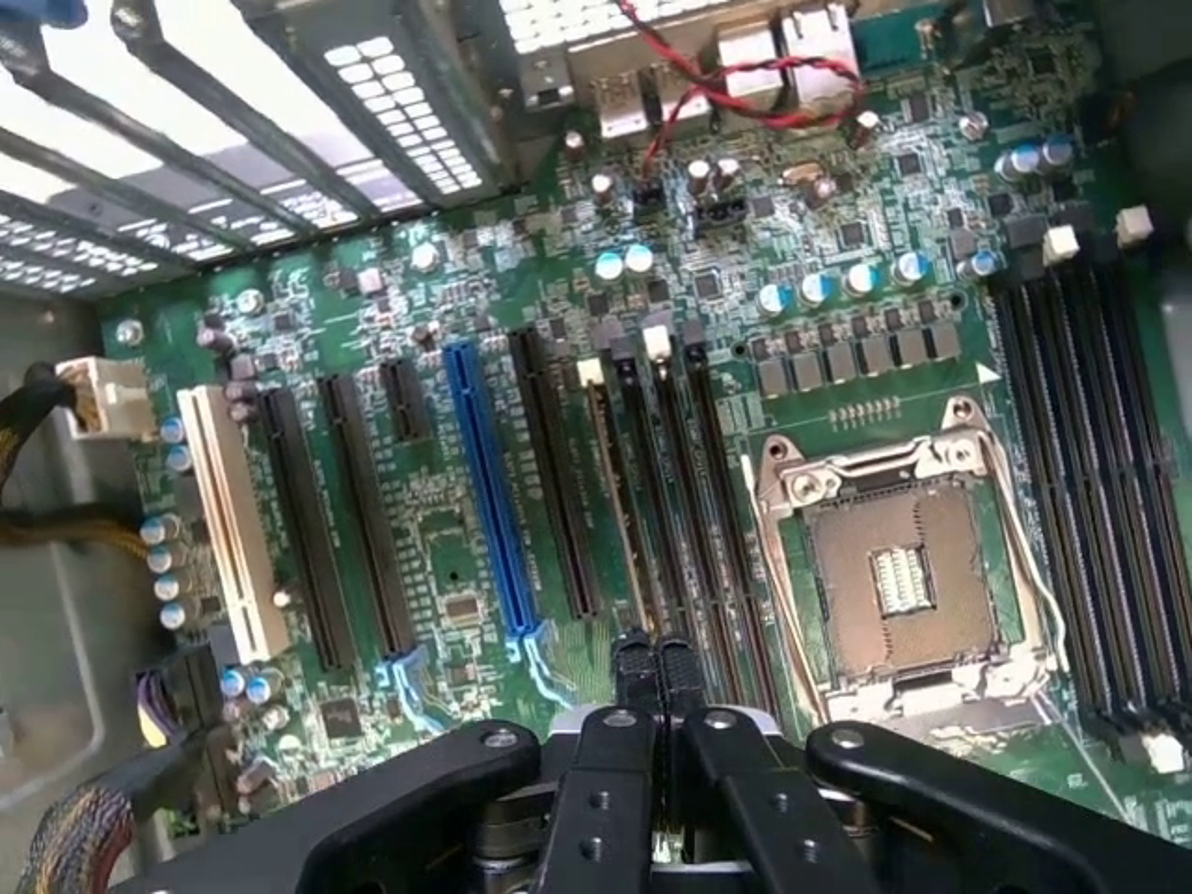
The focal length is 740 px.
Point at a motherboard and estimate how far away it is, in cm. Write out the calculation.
Location: (717, 392)
Edge pixels: (159, 424), (1179, 424)
Size in pixels = 1179 - 159 = 1020 px
Physical size ≈ 31.3 cm
Distance = focal length * physical size / size in pixels = 740 * 31.3 / 1020 = 22.7 cm
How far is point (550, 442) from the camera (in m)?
0.221
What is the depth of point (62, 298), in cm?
22.8
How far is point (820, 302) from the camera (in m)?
0.217
